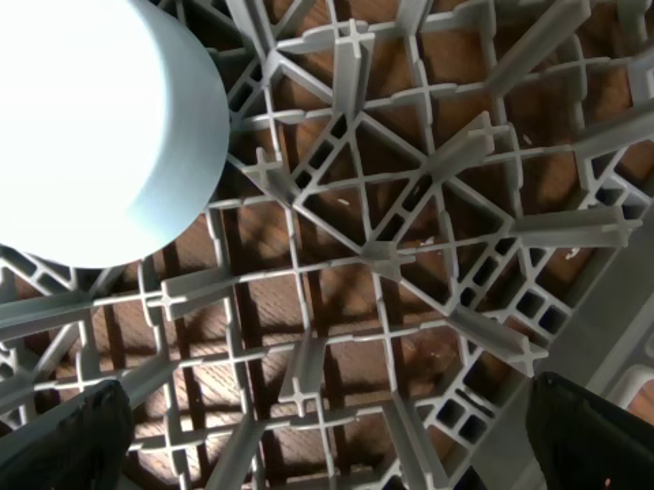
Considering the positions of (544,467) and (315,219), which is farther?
(315,219)

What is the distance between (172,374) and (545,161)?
0.221 meters

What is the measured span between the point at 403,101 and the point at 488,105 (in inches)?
1.77

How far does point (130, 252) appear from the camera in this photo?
170 millimetres

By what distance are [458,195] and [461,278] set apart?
0.043m

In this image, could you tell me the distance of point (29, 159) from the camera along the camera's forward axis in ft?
0.463

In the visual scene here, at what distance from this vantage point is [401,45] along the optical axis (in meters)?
0.227

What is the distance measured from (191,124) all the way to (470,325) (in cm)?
13.8

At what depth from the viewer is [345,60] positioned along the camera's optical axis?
15.7cm

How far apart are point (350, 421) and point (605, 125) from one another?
7.07 inches

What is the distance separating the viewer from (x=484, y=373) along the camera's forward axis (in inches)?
9.09

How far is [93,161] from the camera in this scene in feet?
0.464

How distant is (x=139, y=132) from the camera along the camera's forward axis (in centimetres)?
14.3

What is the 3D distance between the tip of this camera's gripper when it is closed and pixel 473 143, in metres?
0.102

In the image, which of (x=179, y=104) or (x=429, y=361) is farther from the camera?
(x=429, y=361)

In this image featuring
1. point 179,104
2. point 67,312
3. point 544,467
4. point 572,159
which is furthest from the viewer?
point 572,159

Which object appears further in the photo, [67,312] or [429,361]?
[429,361]

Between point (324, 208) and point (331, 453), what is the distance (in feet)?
0.422

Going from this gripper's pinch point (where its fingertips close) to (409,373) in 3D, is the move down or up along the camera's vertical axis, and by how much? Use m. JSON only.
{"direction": "down", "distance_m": 0.034}

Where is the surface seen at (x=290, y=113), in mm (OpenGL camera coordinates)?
(-18, 64, -215)

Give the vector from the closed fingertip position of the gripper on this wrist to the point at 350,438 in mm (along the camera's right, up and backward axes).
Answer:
(15, -69, -140)

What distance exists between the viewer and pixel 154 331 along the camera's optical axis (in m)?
0.218

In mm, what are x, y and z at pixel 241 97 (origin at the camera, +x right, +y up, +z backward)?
(-44, 76, -225)

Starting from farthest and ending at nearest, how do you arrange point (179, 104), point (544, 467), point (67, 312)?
point (67, 312), point (179, 104), point (544, 467)

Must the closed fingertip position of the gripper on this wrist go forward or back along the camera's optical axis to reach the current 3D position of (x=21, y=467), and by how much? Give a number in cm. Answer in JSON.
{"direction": "back", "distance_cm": 3.2}

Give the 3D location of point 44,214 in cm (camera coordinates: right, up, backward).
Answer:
(-9.2, 1.0, -14.1)

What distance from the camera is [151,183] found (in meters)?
0.149
